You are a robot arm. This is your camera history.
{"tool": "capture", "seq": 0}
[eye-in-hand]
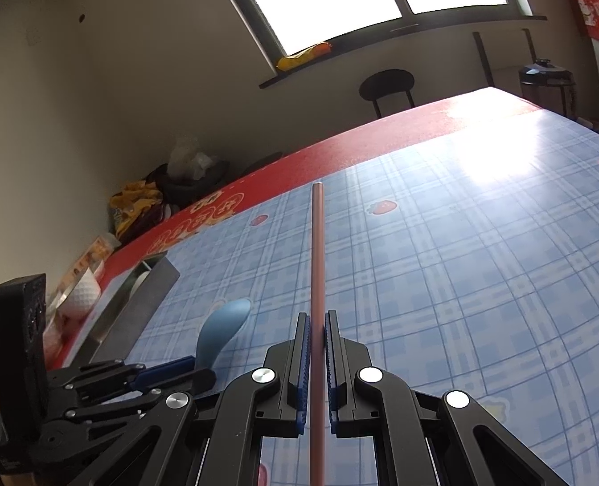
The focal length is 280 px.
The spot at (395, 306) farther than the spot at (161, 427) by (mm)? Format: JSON {"result_mm": 114}
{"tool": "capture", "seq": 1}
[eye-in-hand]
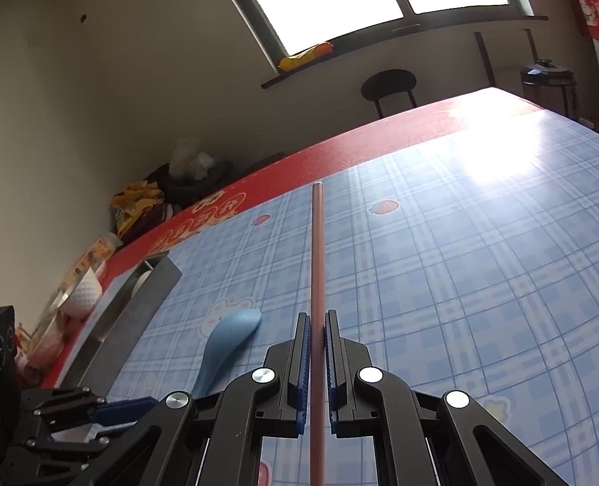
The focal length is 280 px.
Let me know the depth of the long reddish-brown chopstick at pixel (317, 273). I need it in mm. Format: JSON {"result_mm": 140}
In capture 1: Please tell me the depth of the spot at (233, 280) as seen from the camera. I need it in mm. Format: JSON {"result_mm": 289}
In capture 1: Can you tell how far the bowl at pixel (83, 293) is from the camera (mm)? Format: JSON {"result_mm": 490}
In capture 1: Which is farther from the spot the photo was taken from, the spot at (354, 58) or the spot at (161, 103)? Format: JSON {"result": "spot at (161, 103)"}
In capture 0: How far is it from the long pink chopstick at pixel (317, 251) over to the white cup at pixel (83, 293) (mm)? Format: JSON {"result_mm": 632}
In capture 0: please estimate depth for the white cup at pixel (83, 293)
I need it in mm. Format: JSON {"result_mm": 491}
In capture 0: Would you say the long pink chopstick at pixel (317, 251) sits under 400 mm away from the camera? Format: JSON {"result": true}
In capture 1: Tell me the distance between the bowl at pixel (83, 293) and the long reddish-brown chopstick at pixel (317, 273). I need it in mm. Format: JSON {"result_mm": 632}
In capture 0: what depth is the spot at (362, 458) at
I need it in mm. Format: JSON {"result_mm": 101}
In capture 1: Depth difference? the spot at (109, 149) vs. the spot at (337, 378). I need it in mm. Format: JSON {"result_mm": 1016}
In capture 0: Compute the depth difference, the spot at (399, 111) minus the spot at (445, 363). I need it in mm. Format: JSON {"result_mm": 941}
